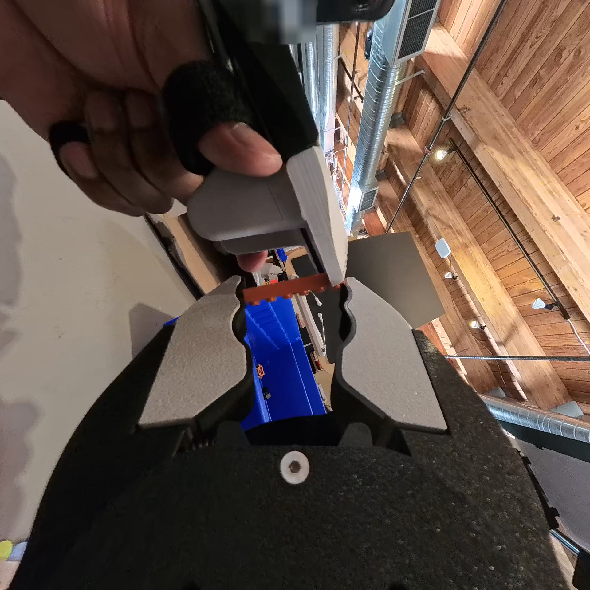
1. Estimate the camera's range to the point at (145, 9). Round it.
The point at (145, 9) sits about 8cm away.
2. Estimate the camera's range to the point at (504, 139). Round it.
The point at (504, 139) sits about 232cm away.
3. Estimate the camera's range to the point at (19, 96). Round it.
The point at (19, 96) sits about 10cm away.
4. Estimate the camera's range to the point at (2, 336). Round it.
The point at (2, 336) sits about 14cm away.
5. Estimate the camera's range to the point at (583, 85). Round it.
The point at (583, 85) sits about 181cm away.
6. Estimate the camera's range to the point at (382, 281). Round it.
The point at (382, 281) sits about 69cm away.
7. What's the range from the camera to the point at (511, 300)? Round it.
I'd estimate 314cm.
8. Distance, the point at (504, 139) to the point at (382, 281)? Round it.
Around 276cm, point to point.
